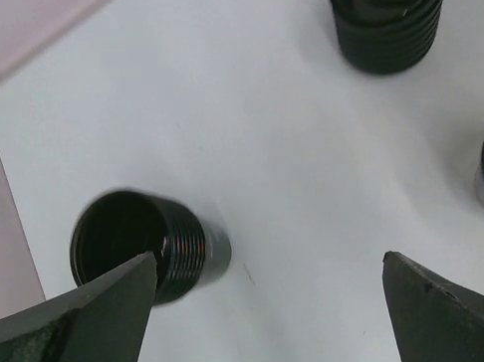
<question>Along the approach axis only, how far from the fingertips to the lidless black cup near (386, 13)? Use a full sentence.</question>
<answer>The approach depth from the fingertips to the lidless black cup near (386, 13) is about 23.5 centimetres.</answer>
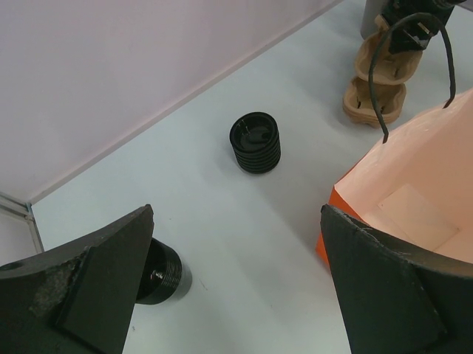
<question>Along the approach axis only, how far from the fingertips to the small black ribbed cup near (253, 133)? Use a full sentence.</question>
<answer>The approach depth from the fingertips to the small black ribbed cup near (253, 133) is about 33.3 centimetres.</answer>
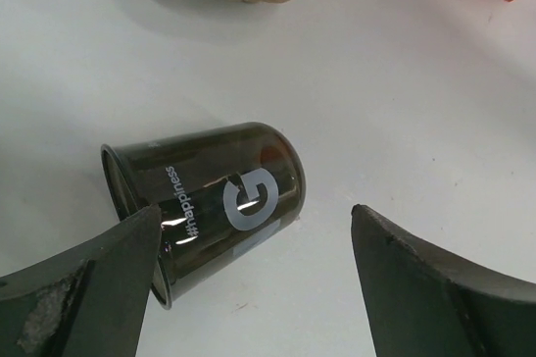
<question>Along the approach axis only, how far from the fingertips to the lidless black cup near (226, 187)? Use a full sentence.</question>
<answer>The approach depth from the fingertips to the lidless black cup near (226, 187) is about 2.7 centimetres.</answer>
